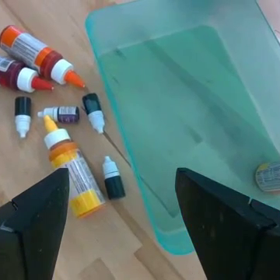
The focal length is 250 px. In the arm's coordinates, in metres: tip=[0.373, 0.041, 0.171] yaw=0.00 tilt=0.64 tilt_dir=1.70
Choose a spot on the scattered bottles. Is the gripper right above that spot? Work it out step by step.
Scattered bottles: at (51, 114)
Spot straight below the gripper: (128, 200)
Error right in the picture ≈ -0.086 m
Error up in the picture ≈ 0.096 m
Picture right, in the arm's axes = (cos(yaw), sin(yaw)) = (cos(0.00), sin(0.00)) = (1.000, 0.000)
Picture up, in the arm's axes = (-sin(yaw), cos(yaw)) = (0.000, 1.000)
Move = error right · picture right + error up · picture up = -0.086 · (1.000, 0.000) + 0.096 · (0.000, 1.000) = (-0.086, 0.096) m
New position = tip + move = (0.373, 0.041) + (-0.086, 0.096) = (0.287, 0.137) m
Distance to move = √((-0.086)² + 0.096²) = 0.129 m
Lined up (within 0.02 m)? 0.129 ≥ 0.02, so no
